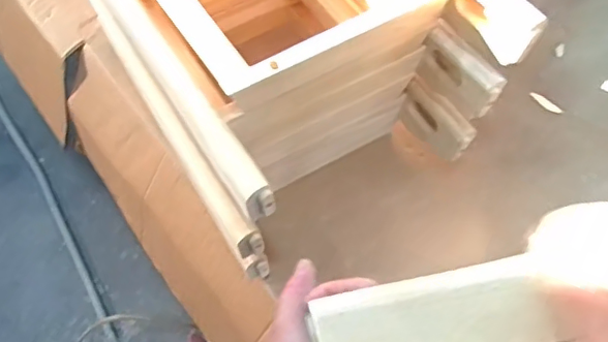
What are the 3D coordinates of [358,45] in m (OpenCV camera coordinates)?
(0.059, -0.138, 0.644)

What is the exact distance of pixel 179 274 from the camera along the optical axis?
0.913 meters

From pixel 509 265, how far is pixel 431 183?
15.99 inches

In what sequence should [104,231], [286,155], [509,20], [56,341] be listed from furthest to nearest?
[104,231], [56,341], [286,155], [509,20]

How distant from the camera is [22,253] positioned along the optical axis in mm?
1494

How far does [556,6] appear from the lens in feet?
3.389

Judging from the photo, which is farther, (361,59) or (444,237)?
(444,237)

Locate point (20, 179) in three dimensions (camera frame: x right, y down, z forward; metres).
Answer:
(-0.795, 0.025, 1.550)

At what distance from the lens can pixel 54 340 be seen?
135.7 centimetres

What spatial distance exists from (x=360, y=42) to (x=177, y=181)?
35.6 cm

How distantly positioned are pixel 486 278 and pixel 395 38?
33.5 centimetres

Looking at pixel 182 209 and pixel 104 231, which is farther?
pixel 104 231

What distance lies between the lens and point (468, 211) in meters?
0.820

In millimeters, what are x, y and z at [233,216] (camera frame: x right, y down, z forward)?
(-77, 49, 628)

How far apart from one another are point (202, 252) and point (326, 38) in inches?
13.94

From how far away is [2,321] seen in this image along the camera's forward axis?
4.590ft

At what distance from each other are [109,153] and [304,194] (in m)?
0.373

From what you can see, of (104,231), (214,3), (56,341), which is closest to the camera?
(214,3)

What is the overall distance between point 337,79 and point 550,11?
54.7 centimetres

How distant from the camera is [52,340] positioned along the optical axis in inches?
53.38

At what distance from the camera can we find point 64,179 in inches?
61.83

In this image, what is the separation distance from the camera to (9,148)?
1585 mm

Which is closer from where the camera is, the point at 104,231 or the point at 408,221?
the point at 408,221
